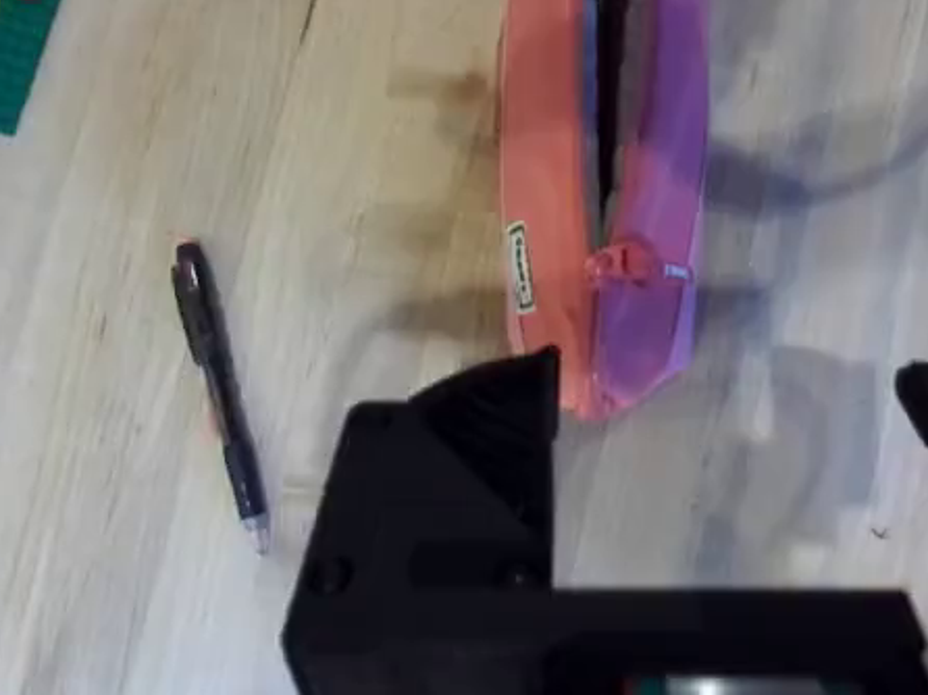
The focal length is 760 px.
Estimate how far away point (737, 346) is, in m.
0.34
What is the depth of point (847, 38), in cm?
35.6
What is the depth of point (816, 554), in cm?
33.8
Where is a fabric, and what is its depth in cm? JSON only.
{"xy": [639, 175], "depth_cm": 26.6}
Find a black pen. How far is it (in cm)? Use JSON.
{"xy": [217, 394], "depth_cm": 34.1}
